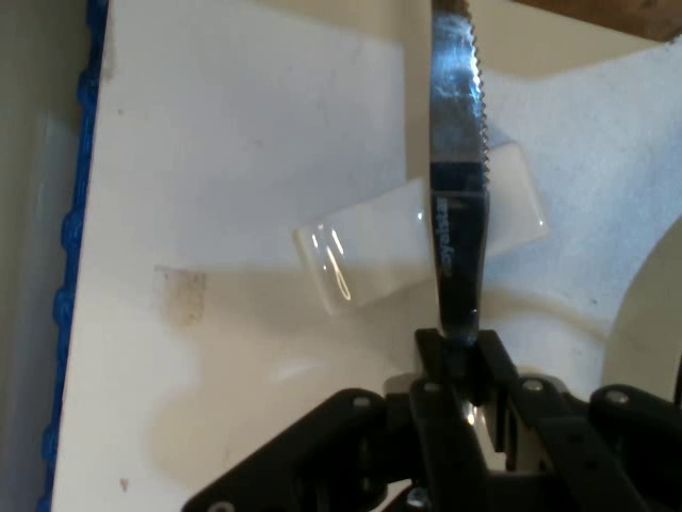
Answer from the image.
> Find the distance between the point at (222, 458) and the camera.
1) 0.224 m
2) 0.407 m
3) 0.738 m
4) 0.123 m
1)
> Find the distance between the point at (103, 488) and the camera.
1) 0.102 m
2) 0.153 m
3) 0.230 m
3)
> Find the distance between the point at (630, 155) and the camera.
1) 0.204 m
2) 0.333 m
1)
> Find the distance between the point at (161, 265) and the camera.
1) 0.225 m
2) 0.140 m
1)
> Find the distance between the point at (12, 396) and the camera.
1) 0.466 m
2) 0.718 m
1)
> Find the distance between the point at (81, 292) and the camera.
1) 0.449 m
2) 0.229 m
2)
